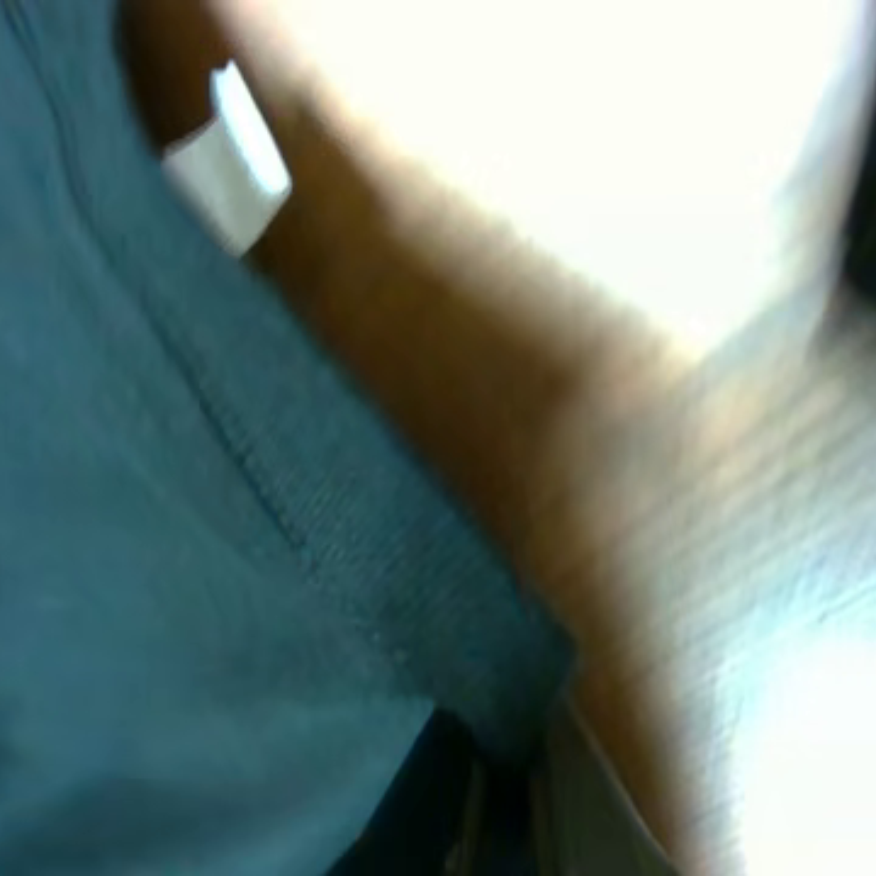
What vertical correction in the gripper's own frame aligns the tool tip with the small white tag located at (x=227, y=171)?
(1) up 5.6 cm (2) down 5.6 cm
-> (1) up 5.6 cm
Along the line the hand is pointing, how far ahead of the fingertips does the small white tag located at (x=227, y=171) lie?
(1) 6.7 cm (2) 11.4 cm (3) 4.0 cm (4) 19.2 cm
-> (1) 6.7 cm
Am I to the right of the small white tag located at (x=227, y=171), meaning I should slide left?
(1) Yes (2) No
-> (1) Yes
